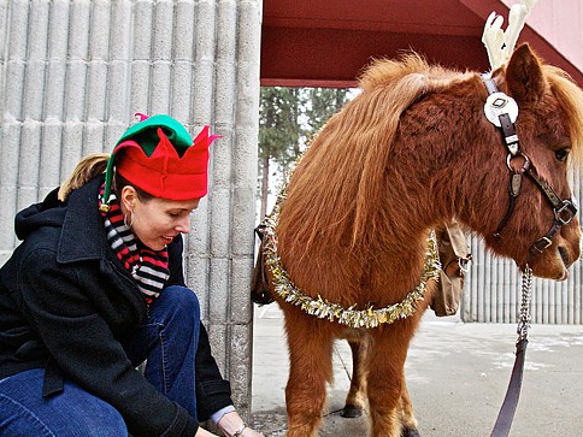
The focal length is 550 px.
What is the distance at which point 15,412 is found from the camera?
177cm

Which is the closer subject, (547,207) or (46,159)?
(547,207)

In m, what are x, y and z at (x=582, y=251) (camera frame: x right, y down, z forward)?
(1.15, 0.13, 2.14)

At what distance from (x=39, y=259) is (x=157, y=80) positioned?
139 centimetres

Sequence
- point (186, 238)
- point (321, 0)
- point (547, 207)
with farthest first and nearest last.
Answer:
point (321, 0) → point (186, 238) → point (547, 207)

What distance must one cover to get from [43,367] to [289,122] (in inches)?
839

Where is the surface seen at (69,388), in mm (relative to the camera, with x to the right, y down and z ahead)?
(-734, 562, 1792)

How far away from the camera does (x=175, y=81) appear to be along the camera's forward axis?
286cm

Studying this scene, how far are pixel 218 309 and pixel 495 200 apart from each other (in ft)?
4.74

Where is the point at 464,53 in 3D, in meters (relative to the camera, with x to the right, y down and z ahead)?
(2.23, -2.12, 7.08)

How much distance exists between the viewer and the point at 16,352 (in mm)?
1868

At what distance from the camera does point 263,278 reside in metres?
2.54

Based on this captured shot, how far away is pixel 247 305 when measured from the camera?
2757mm

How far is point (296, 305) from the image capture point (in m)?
2.19

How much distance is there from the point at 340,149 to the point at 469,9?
14.6 ft

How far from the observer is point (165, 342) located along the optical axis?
2070mm

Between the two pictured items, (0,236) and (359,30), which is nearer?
(0,236)

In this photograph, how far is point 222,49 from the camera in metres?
2.87

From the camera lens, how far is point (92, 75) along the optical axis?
114 inches

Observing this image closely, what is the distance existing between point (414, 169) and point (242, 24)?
1.38 metres

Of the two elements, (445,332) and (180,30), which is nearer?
(180,30)

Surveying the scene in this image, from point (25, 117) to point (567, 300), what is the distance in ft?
24.9

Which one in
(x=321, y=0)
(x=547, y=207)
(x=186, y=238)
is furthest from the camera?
(x=321, y=0)
